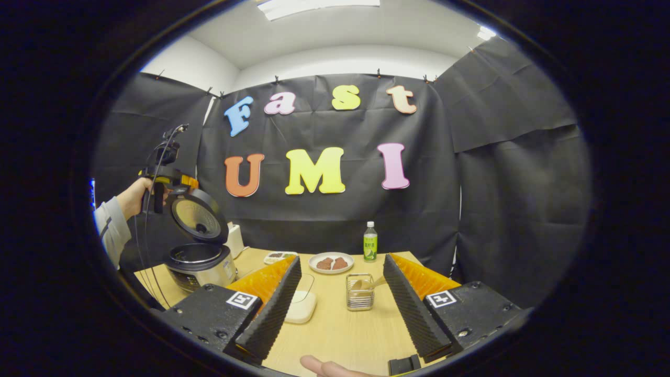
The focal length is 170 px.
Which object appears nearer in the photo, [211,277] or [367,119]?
[211,277]

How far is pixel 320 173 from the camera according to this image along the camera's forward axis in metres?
0.926

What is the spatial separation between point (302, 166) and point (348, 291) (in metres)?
0.768

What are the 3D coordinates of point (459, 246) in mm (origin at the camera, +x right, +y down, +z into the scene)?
(770, 385, 779)

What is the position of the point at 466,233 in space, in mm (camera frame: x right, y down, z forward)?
(769, 273, 736)

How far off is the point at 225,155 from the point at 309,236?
811 mm

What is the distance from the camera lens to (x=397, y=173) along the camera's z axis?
0.854 meters

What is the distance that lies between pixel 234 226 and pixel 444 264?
1.314 meters

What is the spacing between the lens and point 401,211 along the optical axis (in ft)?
2.897

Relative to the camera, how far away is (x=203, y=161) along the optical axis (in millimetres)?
867

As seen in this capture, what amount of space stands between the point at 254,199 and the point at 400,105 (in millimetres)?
1125

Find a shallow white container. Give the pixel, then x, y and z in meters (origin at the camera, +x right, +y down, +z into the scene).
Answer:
(302, 306), at (-0.084, 0.321, 0.317)

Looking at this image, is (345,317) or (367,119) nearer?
(345,317)

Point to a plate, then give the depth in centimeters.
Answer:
(331, 263), 66.4 centimeters

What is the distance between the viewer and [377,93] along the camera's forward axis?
2.978ft

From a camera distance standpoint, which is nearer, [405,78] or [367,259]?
[367,259]

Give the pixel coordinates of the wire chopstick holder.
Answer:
[359, 292]

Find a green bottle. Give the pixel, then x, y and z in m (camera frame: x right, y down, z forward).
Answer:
(369, 243), at (0.141, 0.243, 0.669)

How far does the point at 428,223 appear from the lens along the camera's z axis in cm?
86.5

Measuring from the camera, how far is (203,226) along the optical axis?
42.7 cm

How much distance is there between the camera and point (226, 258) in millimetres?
384

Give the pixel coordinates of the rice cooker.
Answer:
[201,262]
